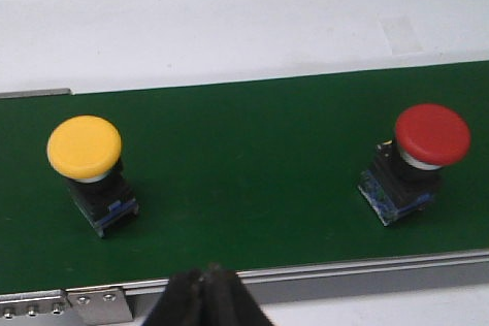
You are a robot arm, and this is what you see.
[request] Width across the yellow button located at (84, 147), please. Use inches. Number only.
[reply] 1.5
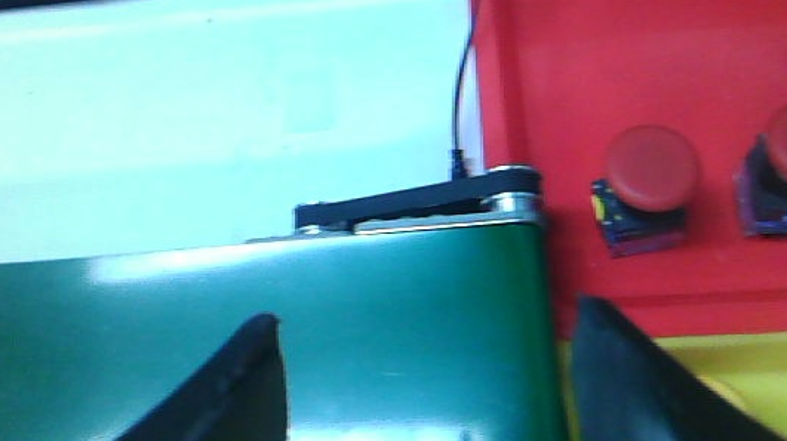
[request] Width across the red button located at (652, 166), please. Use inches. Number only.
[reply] 1.4
